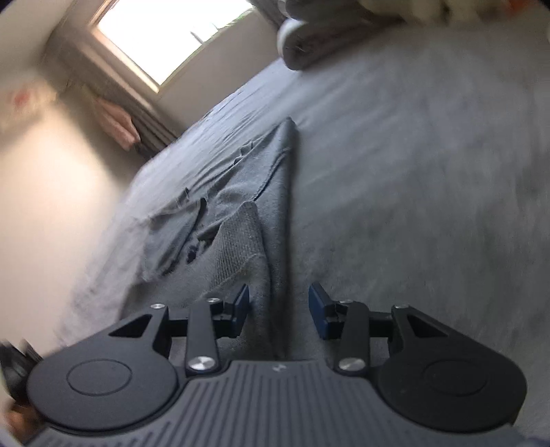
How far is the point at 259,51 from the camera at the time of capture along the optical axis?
1.928m

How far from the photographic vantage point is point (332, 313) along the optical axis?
96 mm

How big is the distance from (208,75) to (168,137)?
2.467 feet

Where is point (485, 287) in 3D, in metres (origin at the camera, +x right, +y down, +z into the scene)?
(0.100, 0.029, 0.090)

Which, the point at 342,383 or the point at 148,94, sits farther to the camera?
the point at 148,94

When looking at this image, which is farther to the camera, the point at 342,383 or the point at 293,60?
the point at 293,60

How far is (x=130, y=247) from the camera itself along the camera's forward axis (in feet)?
1.876

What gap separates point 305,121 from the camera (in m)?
0.351

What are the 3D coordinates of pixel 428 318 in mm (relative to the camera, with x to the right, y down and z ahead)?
(52, 31, 73)

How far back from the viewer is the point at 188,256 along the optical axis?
0.305 metres

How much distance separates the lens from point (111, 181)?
2023mm

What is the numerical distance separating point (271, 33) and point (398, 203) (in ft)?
7.802

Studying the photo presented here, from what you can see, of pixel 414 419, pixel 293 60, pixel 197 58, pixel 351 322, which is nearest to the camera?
pixel 414 419

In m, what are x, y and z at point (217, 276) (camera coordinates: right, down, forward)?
(-0.047, 0.039, 0.197)

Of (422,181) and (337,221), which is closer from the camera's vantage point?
(422,181)

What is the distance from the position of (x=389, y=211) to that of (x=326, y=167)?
98 millimetres

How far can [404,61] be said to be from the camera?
11.07 inches

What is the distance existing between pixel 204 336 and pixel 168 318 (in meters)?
0.022

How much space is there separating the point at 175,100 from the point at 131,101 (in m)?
0.472

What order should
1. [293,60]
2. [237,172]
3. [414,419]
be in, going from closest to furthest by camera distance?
[414,419] → [237,172] → [293,60]

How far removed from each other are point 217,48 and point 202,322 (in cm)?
254.1

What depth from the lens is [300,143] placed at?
0.313m

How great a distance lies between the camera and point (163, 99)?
217.7 centimetres
